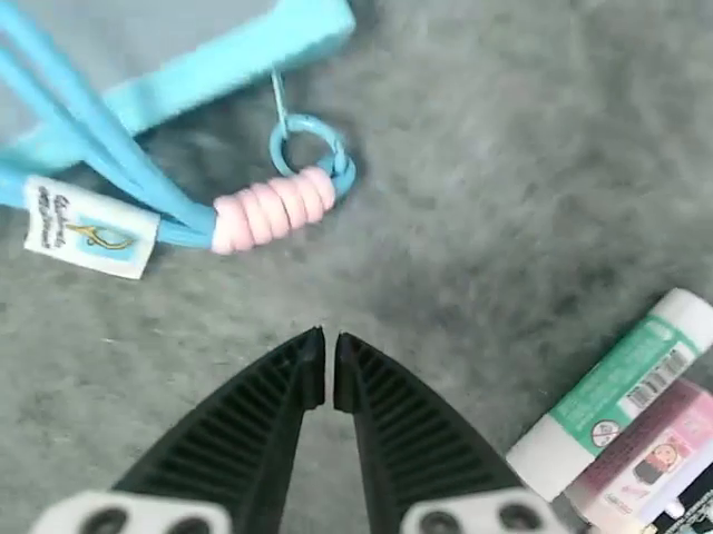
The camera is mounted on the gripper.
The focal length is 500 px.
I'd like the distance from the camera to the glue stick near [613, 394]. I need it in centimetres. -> 16.4cm
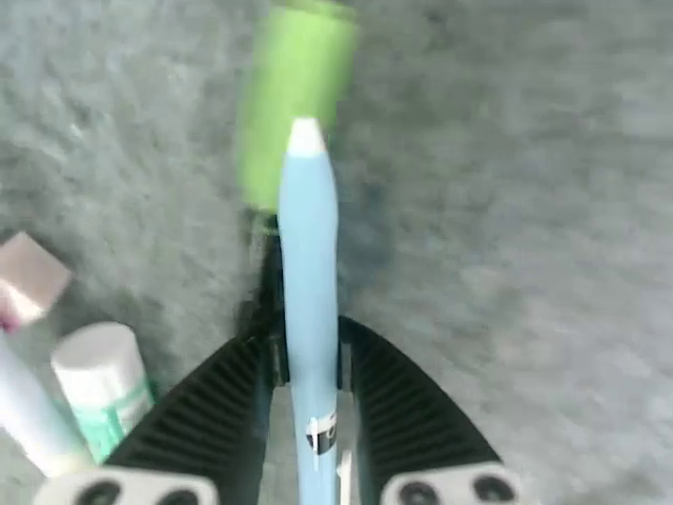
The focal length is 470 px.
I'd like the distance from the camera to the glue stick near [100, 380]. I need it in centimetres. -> 11.9cm
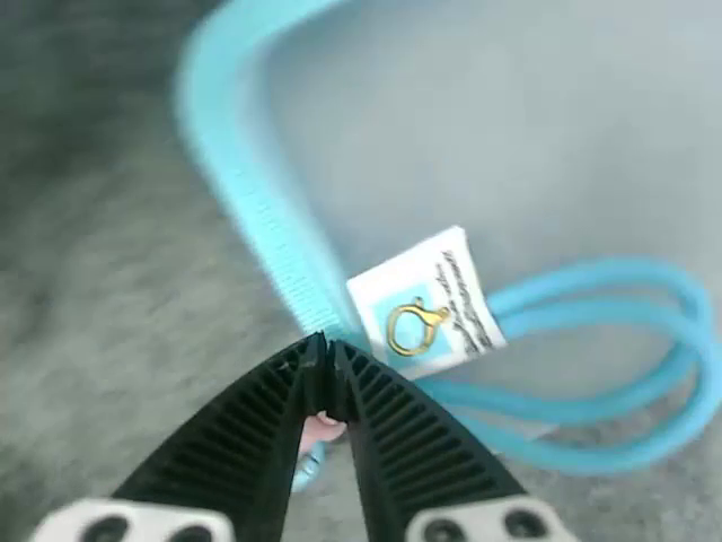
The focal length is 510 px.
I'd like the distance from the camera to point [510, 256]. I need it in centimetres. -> 13.9cm
